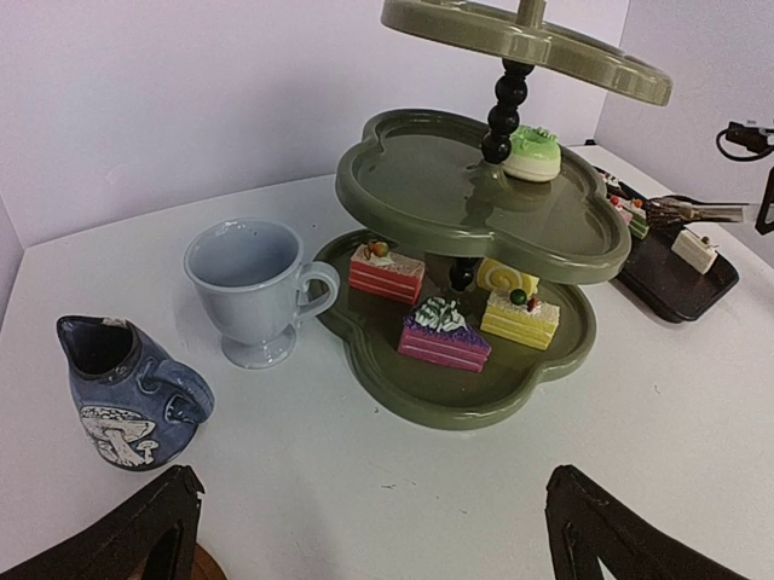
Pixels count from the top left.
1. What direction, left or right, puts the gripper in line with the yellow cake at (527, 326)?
My answer: right.
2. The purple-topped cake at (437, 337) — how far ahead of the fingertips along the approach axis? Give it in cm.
Still 20.9 centimeters.
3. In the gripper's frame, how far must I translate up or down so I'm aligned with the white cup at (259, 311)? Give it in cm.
In the gripper's own frame, the vertical correction needed to align with the white cup at (259, 311) is 4.5 centimeters down.
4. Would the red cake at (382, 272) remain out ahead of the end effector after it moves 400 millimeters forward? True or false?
false
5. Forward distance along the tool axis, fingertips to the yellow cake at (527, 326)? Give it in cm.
Approximately 23.0 centimeters.
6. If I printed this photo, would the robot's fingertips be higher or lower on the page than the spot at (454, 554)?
The robot's fingertips are higher in the photo.
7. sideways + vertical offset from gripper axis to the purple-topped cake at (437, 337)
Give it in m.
It's 0.049 meters to the right and 0.087 meters down in the gripper's frame.
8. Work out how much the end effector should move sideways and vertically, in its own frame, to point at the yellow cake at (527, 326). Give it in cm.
Aligning the claw with the yellow cake at (527, 326) in the gripper frame takes 13.3 centimeters to the right and 9.2 centimeters down.
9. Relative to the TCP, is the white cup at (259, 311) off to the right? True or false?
false
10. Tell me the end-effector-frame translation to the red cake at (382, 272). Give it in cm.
Using the gripper's own axes, the move from the fingertips to the red cake at (382, 272) is 0.7 centimeters to the right, 6.1 centimeters down and 27.6 centimeters forward.
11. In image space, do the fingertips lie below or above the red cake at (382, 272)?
In the picture, the fingertips are below the red cake at (382, 272).
